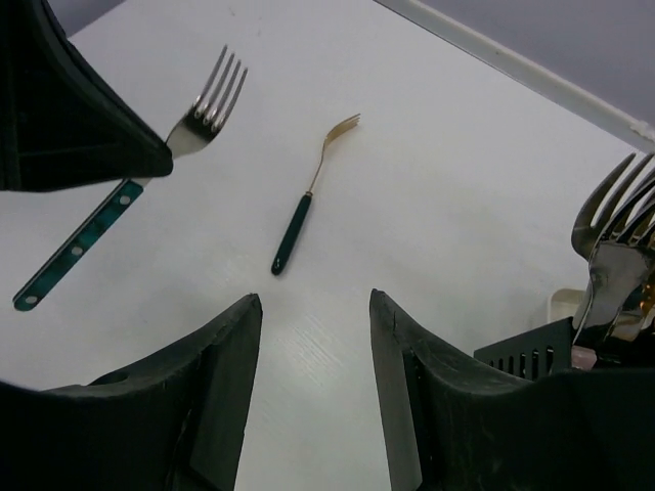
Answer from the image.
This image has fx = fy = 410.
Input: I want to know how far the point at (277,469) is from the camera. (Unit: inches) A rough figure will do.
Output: about 12in
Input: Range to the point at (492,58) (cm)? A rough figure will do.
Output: about 48cm
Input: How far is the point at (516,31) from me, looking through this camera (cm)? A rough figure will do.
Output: about 47cm
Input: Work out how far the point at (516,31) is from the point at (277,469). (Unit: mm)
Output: about 524mm
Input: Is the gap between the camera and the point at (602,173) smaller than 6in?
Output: no
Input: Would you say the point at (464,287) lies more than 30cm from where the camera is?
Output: yes
